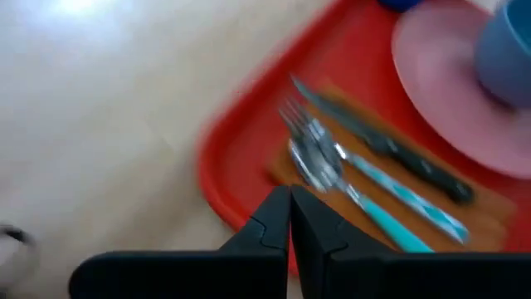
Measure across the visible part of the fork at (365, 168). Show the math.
Real size ≈ 22.4 cm
Edges: (282, 108), (465, 242)
Size in the image = sqrt((465 - 282)^2 + (242 - 108)^2) = 227 px
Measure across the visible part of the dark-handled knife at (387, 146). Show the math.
Real size ≈ 21.2 cm
Edges: (299, 91), (472, 200)
Size in the image = sqrt((472 - 299)^2 + (200 - 91)^2) = 204 px
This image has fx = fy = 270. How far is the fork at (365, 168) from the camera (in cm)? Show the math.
Distance from the camera = focal length * real size / size in the image = 270 * 22.4 / 227 = 26.6 cm
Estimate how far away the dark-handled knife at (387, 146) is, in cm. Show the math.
Distance from the camera = focal length * real size / size in the image = 270 * 21.2 / 204 = 28.1 cm
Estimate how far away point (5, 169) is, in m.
0.225
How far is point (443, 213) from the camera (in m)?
0.257
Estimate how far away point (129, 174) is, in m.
0.241
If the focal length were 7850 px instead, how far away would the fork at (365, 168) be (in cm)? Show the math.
Distance from the camera = focal length * real size / size in the image = 7850 * 22.4 / 227 = 774.6 cm
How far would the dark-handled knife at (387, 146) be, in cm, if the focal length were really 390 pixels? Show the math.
Distance from the camera = focal length * real size / size in the image = 390 * 21.2 / 204 = 40.5 cm
